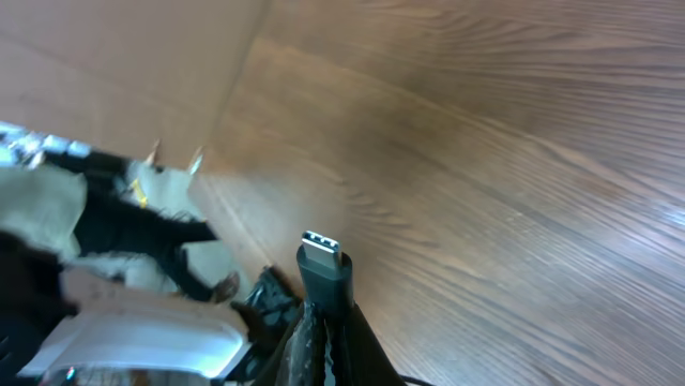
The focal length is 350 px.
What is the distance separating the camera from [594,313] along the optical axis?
32.2 cm

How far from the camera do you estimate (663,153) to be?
313 millimetres

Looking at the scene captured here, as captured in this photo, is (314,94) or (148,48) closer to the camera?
(314,94)

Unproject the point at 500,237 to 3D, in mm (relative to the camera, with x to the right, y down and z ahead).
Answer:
(180, 51, 388)

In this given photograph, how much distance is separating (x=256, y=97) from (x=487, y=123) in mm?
515

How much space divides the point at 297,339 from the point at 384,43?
1.823ft

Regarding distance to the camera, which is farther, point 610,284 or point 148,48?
point 148,48

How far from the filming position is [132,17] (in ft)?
2.126

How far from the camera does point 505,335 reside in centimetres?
36.6

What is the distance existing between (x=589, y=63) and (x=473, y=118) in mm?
127

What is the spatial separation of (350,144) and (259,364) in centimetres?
33.6

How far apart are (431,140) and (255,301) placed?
0.398 meters

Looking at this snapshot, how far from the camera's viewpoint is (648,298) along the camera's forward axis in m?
0.301

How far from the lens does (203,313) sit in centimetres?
35.6

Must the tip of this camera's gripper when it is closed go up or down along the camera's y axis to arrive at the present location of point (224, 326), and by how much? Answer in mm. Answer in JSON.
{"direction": "down", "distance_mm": 107}

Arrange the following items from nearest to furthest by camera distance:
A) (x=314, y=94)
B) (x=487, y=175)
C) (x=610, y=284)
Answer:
1. (x=610, y=284)
2. (x=487, y=175)
3. (x=314, y=94)

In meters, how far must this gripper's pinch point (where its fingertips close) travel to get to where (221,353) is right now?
0.318

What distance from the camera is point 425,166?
465 millimetres

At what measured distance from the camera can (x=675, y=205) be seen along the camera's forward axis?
301 mm

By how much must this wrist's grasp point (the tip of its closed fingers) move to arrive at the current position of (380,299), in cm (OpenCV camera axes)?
(5.6, 11.2, 37.7)

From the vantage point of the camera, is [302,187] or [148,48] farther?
[148,48]

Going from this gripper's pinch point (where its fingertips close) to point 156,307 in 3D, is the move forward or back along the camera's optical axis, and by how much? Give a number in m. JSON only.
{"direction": "forward", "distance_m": 0.218}

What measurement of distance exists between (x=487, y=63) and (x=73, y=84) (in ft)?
2.372

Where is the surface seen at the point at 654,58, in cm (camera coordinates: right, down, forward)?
(30.1, -12.7, 33.0)

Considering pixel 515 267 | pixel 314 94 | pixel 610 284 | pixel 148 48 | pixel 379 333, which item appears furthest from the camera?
pixel 148 48

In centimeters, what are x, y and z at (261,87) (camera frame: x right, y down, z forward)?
(-16.9, -22.6, 75.5)

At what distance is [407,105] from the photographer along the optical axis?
1.647 feet
